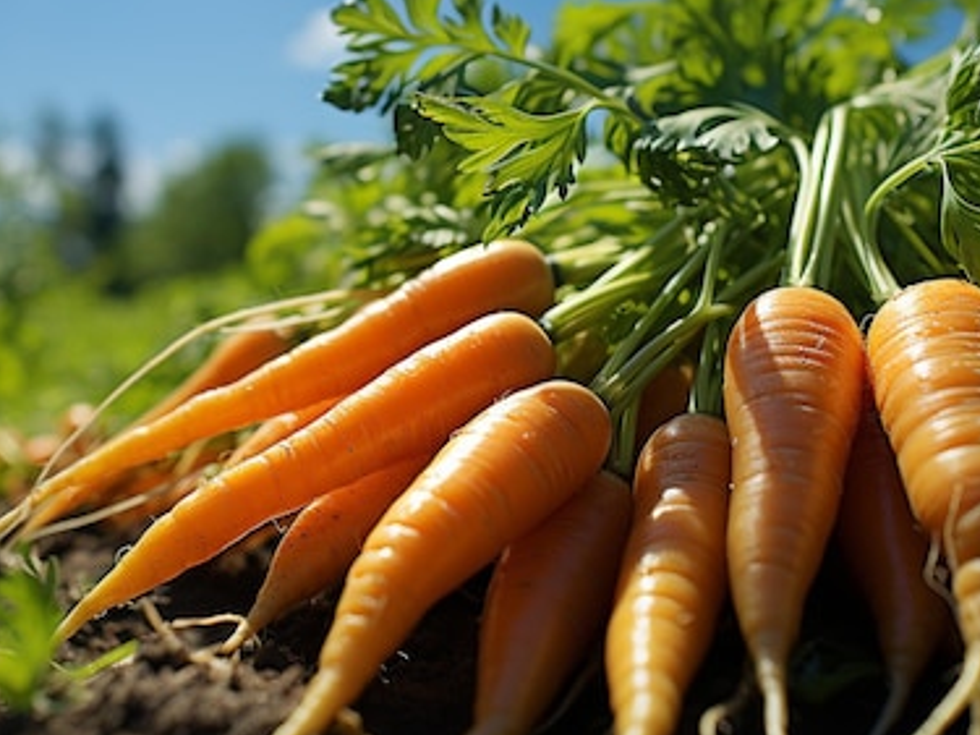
Depth of the carrot at (335, 354) from the viewer?
437 mm
From where the camera sits, does the surface at (445, 289) lie nearer than the surface at (672, 600)? Reply YES or NO.
NO
Is it the surface at (440, 409) or the surface at (957, 498) that's closer to the camera?
the surface at (957, 498)
